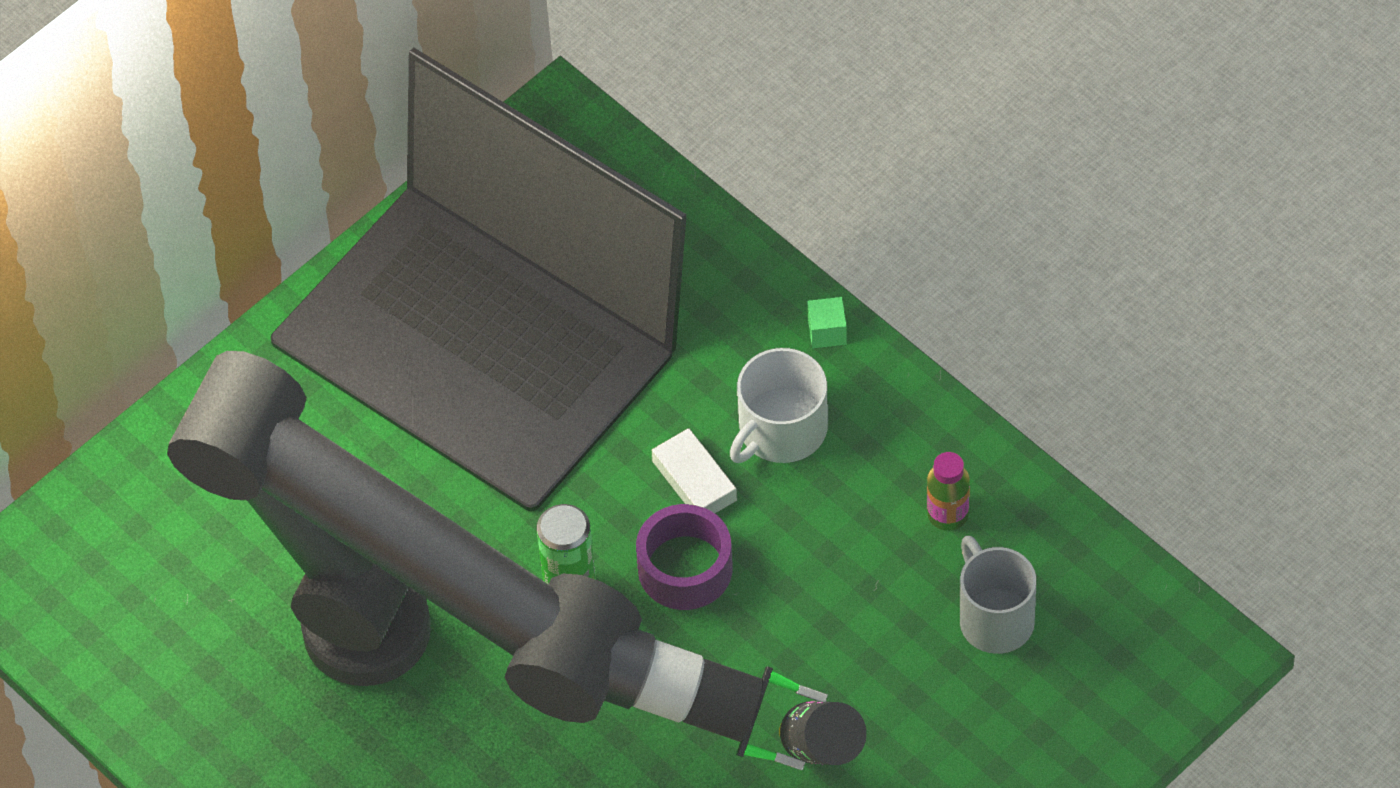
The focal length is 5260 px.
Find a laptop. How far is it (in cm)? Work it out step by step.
Pixel: (498, 293)
Edge pixels: (402, 429), (575, 147)
Size in the image = sqrt((575 - 402)^2 + (429 - 147)^2) = 331 px
Physical size ≈ 34.9 cm
Distance from the camera = focal length * physical size / size in the image = 5260 * 34.9 / 331 = 554.6 cm
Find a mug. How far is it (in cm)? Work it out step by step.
Pixel: (996, 597)
Edge pixels: (998, 547), (998, 653)
Size in the image = 653 - 547 = 106 px
Physical size ≈ 10.6 cm
Distance from the camera = focal length * physical size / size in the image = 5260 * 10.6 / 106 = 526.0 cm
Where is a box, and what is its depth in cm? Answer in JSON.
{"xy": [693, 472], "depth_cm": 537.4}
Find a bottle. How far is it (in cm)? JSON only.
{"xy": [948, 492], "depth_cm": 529.7}
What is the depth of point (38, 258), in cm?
520.8
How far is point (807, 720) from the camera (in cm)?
498.6
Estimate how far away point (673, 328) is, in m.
5.436
